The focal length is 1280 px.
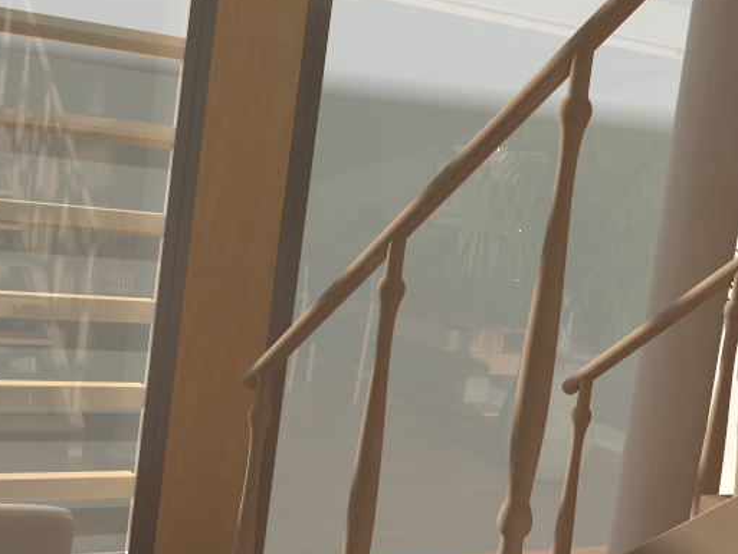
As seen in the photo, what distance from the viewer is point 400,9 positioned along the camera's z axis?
4809mm

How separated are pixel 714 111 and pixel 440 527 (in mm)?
2531

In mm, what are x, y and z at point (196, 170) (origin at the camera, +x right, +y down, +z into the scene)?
(-602, -371, 4421)

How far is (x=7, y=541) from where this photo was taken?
269 cm

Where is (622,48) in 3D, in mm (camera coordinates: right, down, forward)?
(1055, -957, 5442)

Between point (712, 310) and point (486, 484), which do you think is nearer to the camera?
point (712, 310)

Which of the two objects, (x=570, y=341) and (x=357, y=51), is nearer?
(x=357, y=51)

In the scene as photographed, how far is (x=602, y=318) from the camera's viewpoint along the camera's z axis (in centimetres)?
561

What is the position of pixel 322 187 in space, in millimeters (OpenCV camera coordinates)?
(-172, -331, 4735)

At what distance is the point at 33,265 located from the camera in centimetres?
415

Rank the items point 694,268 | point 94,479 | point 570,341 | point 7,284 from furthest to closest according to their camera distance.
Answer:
point 570,341
point 94,479
point 7,284
point 694,268

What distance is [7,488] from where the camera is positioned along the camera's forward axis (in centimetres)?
421

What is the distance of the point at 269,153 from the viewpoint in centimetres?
457

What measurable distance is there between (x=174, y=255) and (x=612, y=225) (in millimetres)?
2063

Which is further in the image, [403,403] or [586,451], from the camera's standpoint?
[586,451]

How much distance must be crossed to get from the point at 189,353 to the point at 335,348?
627 mm

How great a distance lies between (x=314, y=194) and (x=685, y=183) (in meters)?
1.71

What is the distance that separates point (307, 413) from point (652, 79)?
2.11m

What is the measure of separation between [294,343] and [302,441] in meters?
2.29

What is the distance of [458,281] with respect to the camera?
515cm

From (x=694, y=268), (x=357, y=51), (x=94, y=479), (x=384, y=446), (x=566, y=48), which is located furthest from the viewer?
(x=384, y=446)

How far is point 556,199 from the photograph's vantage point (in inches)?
78.2

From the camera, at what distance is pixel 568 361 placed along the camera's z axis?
5.54m
